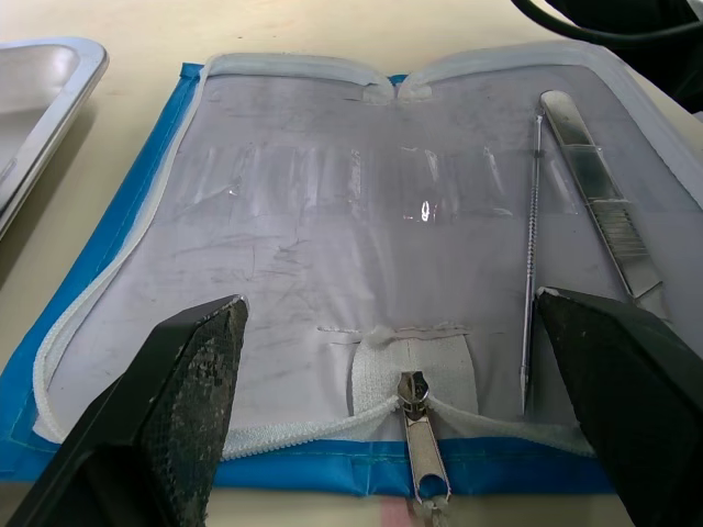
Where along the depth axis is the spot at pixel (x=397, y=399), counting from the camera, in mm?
The depth is 93 mm.

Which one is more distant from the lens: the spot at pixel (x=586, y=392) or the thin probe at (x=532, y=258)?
The thin probe at (x=532, y=258) lies farther out.

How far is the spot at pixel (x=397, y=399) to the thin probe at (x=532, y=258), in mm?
roughly 52 mm

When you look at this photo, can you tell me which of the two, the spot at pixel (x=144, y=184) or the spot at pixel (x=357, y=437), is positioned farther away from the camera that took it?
The spot at pixel (x=144, y=184) is deeper.

